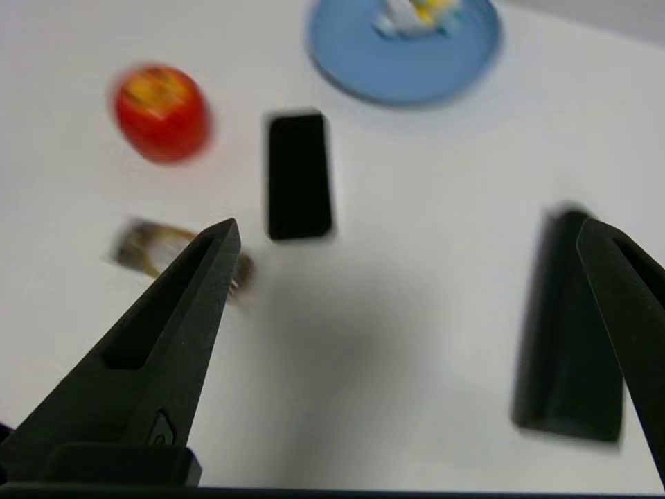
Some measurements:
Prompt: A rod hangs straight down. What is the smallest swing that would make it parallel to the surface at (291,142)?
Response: About 88 deg.

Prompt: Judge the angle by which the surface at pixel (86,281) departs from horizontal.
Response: About 0 deg.

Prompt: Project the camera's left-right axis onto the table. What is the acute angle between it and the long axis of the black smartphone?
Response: About 87 deg.

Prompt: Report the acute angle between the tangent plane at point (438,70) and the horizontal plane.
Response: About 6 deg.

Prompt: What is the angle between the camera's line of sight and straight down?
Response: About 25 deg.

